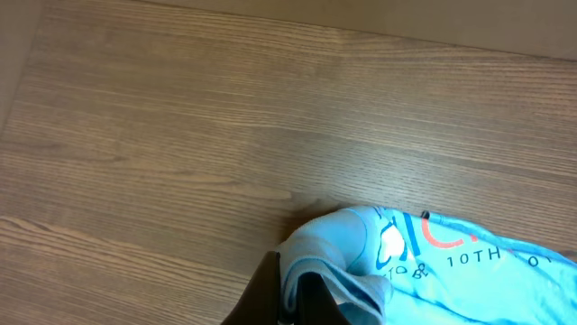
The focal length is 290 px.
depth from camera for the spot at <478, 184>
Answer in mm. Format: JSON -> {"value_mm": 392}
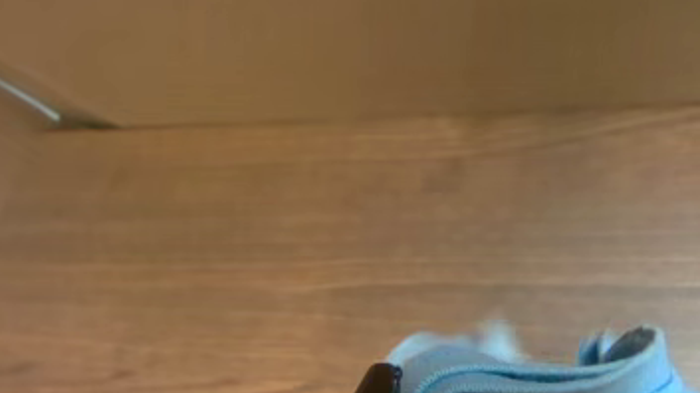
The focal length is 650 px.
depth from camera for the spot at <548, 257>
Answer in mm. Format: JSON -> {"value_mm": 522}
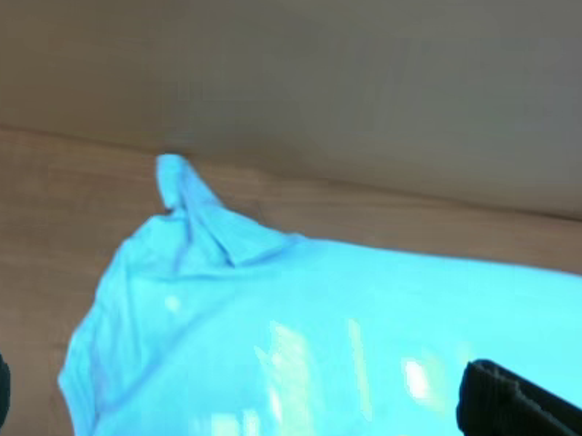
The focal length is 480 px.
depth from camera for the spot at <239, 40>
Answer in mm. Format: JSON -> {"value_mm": 382}
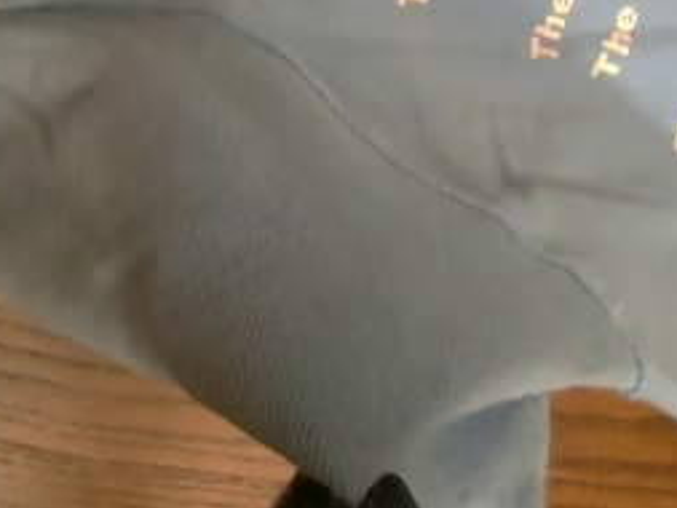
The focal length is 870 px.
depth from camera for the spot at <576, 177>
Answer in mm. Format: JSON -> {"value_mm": 245}
